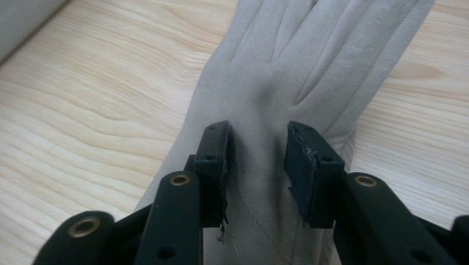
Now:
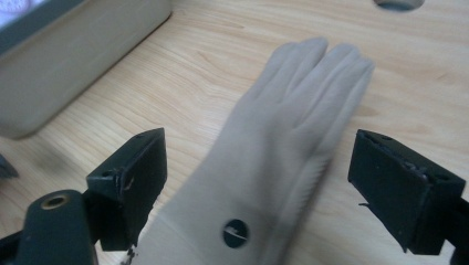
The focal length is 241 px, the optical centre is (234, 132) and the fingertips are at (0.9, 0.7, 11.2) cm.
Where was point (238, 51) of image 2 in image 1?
[222, 0]
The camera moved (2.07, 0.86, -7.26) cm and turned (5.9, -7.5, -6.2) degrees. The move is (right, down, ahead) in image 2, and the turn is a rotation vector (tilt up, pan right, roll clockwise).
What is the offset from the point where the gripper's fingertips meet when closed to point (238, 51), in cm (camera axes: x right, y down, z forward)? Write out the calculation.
Match in image 1: (222, 0)
Lens distortion: small
Corrected for the turn = (222, 0) rotated by (-5.9, 7.5, 6.2) degrees = (266, 31)
Shift in x = 266 − 238 = 28 px
Pixels from centre = 266 − 234 = 32 px
Depth = (focal length × move right − pixels from centre × move ahead) / shift = (241 × 2.07 − 32 × (-7.26)) / 28 = (498.87 − (-232.32)) / 28 = 731.19 / 28 = 26.1 cm
Right of the camera = (x − centre x) × depth / focal length = (238 − 234) × 26.1 / 241 = 0.4 cm
Down from the camera = (y − centre y) × depth / focal length = (51 − 132) × 26.1 / 241 = -8.8 cm
From the fingertips = (right, down, depth) − fingertips = (0.4, -8.8, 26.1) − (0.9, 0.7, 11.2) = (-0.5, -9.5, 14.9) cm
Would closing now pinch that exact spot? no
